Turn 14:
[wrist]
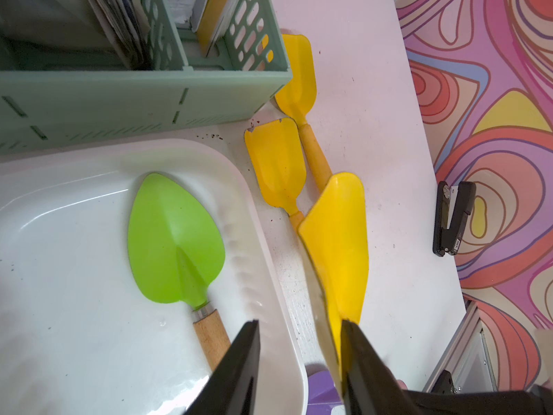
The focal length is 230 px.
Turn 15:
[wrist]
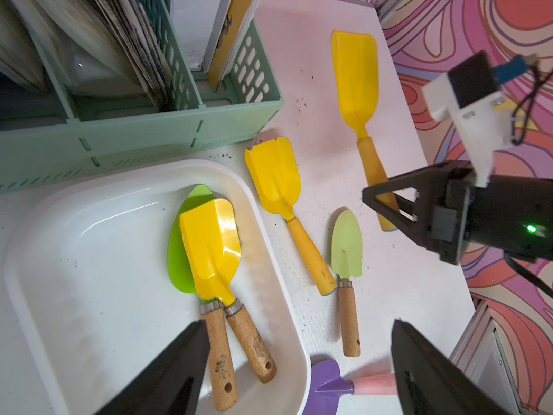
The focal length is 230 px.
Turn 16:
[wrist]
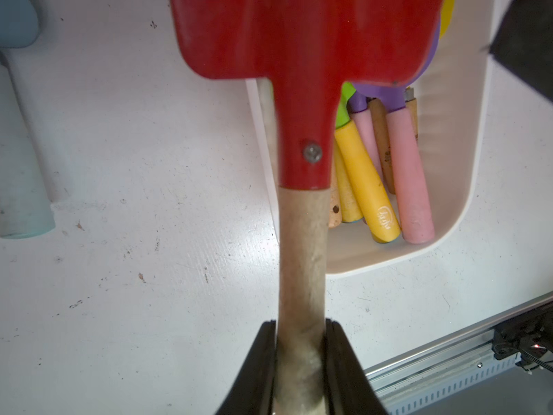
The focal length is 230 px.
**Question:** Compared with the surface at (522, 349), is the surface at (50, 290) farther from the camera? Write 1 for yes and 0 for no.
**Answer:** 0

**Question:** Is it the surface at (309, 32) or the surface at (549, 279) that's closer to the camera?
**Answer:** the surface at (309, 32)

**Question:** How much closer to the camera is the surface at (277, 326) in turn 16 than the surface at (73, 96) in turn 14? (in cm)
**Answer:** 4.9 centimetres

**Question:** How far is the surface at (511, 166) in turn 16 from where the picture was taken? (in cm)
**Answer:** 24.9 centimetres

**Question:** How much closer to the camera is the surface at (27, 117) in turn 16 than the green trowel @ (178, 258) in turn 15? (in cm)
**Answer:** 6.2 centimetres

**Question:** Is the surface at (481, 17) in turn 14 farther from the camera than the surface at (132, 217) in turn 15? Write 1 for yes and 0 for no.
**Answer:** 1

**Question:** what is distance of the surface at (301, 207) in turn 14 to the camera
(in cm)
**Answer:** 29.7 centimetres

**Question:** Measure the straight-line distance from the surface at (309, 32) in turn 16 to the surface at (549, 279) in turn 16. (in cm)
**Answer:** 52.1 centimetres

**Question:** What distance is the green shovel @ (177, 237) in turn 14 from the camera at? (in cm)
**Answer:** 21.3 centimetres

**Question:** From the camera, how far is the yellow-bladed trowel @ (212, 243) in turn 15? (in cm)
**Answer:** 23.9 centimetres

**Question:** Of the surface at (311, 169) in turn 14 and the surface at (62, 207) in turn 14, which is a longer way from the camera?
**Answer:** the surface at (311, 169) in turn 14

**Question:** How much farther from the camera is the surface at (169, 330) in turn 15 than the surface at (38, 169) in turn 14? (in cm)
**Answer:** 10.6 centimetres

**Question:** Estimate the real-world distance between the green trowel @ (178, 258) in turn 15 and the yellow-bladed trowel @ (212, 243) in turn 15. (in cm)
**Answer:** 3.6 centimetres

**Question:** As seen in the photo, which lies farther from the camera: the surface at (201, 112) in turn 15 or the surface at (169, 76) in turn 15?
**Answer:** the surface at (169, 76) in turn 15

